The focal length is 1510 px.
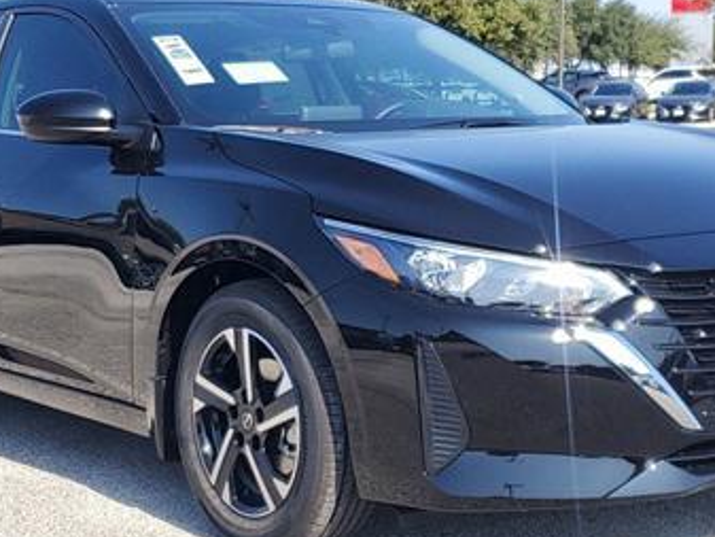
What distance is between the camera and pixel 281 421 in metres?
4.01

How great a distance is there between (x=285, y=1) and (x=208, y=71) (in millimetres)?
873

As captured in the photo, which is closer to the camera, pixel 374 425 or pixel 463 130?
pixel 374 425

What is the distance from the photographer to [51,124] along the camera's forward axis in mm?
4435

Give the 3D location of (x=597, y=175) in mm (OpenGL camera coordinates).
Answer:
(645, 251, -4063)

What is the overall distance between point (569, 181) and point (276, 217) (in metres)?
0.78

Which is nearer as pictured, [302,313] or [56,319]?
[302,313]

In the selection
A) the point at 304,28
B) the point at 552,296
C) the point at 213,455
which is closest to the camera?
the point at 552,296

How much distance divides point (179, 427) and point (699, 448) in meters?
1.52

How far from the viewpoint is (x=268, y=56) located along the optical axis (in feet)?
16.2

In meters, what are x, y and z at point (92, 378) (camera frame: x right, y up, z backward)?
(-0.83, -0.34, -4.71)

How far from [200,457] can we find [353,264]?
2.87 ft

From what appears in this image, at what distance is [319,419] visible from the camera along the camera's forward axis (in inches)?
152

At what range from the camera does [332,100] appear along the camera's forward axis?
481cm

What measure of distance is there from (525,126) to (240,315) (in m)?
1.32

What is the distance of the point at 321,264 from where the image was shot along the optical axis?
12.6 feet

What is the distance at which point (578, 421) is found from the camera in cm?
363

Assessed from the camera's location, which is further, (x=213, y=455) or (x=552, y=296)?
(x=213, y=455)

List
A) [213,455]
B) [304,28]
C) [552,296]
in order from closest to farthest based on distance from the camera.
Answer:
[552,296]
[213,455]
[304,28]

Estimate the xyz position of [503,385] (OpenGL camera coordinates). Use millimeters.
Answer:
(352, -281, -3620)

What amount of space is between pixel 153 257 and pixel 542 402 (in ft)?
4.33

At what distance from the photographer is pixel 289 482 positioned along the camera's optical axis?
4.04 metres

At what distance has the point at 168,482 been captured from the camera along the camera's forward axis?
4.99 meters
